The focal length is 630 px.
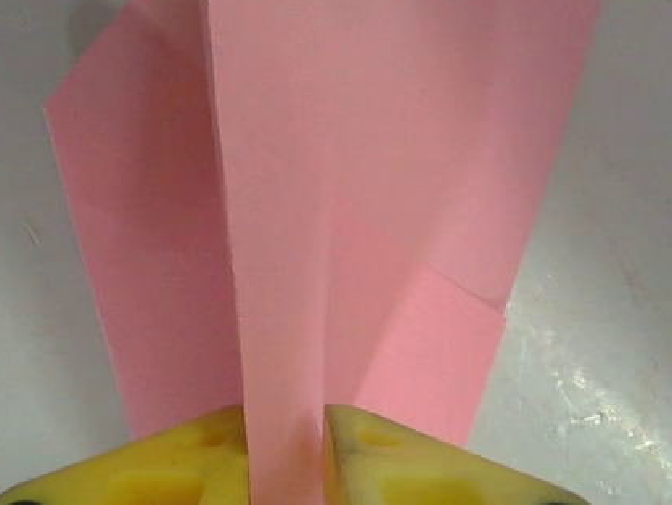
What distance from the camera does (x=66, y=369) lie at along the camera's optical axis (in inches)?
4.22

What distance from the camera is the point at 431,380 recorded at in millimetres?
118

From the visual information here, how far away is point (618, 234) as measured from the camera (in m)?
0.14

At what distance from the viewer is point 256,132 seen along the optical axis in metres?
0.13

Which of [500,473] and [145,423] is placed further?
[145,423]

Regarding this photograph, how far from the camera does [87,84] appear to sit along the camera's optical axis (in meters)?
0.12

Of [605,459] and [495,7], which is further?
[495,7]

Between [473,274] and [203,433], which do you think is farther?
[473,274]

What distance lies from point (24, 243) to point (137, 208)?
0.02 m

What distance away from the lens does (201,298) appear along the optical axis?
11.4cm

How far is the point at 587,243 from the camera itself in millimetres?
135

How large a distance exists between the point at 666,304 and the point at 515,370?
0.121ft

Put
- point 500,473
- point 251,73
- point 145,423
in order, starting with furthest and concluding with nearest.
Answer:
point 251,73
point 145,423
point 500,473

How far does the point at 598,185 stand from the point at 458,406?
0.06 meters

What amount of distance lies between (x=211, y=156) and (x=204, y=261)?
0.02m

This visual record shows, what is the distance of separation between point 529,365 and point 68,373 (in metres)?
0.08

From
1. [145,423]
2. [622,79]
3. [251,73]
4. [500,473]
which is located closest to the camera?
[500,473]

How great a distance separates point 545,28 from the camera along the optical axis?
15.1cm

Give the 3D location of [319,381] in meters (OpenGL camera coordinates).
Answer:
(-0.003, -0.023, -0.113)

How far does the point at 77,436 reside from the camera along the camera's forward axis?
4.10 inches

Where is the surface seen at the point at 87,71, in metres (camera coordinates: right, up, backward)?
(-0.052, 0.038, -0.126)

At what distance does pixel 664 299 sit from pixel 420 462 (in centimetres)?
8.3

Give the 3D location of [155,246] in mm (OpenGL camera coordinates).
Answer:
(-34, 1, -116)
